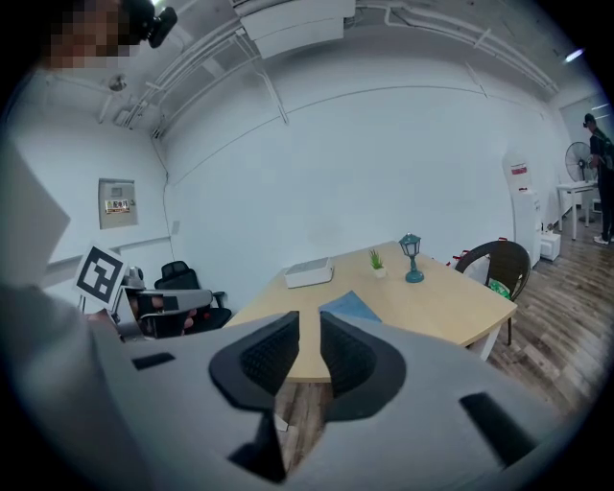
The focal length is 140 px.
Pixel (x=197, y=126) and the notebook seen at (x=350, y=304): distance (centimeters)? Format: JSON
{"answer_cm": 244.1}
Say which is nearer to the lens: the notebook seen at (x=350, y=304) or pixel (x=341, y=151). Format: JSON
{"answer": "notebook seen at (x=350, y=304)"}
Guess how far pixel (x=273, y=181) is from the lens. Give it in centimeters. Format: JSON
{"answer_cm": 120.4}
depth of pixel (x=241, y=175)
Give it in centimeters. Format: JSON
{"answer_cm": 125.6}
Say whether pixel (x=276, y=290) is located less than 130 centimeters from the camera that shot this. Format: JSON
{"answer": true}
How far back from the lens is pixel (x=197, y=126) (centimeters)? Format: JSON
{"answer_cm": 128.0}
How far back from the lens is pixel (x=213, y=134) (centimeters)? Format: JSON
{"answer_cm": 125.8}
